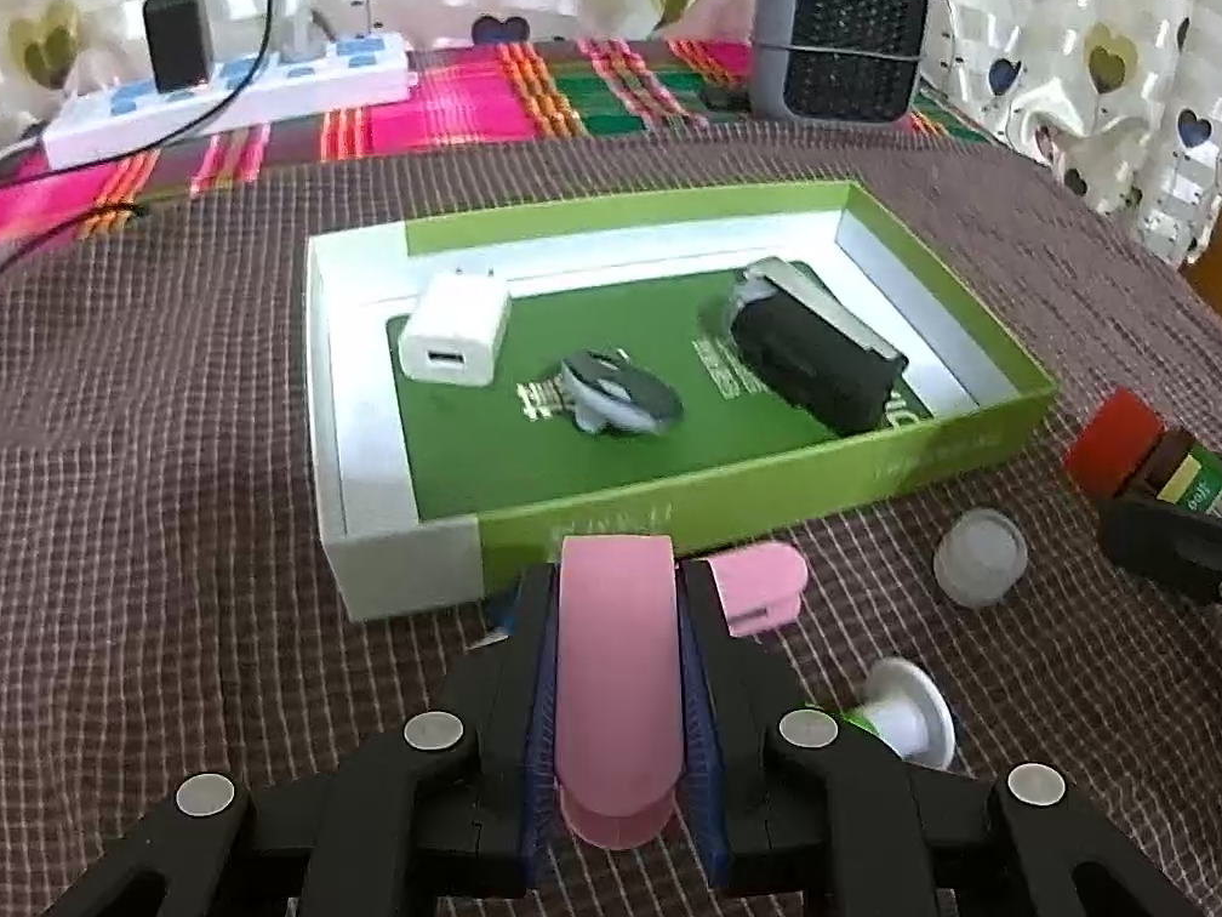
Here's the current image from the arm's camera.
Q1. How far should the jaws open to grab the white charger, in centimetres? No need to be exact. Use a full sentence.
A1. Width-wise, the white charger comes in at 3 centimetres.

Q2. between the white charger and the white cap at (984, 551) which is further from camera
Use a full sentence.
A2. For the white charger versus the white cap at (984, 551), the deeper object is the white charger.

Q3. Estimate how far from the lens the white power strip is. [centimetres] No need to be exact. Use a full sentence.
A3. In this image, the depth of the white power strip is roughly 43 centimetres.

